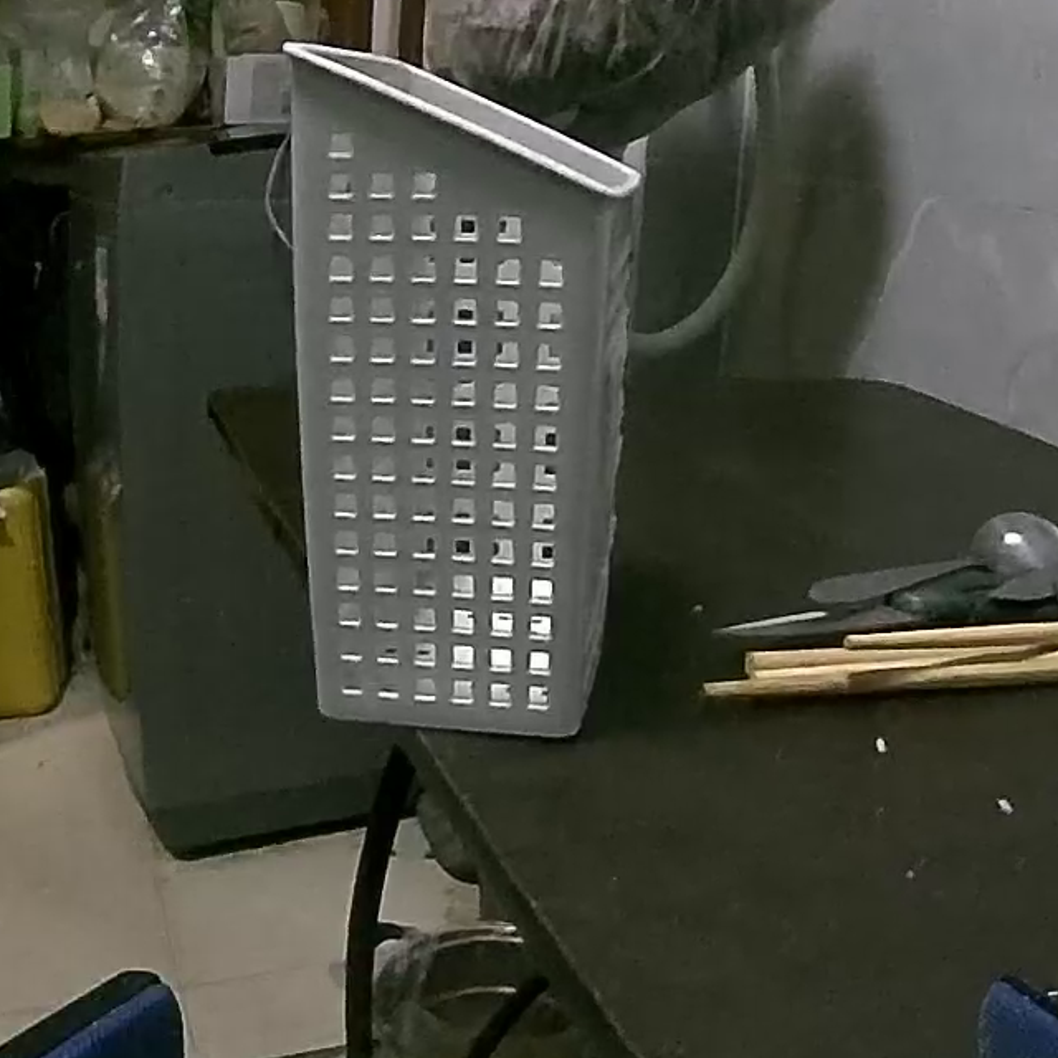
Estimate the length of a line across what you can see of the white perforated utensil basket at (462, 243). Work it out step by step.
Physical size ~ 7.7 cm
Opposite edges: (299, 380), (621, 404)
Size in pixels = sqrt((621 - 299)**2 + (404 - 380)**2) = 323 px
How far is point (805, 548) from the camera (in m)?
0.488
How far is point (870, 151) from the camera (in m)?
0.833
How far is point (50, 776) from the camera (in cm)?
165.6
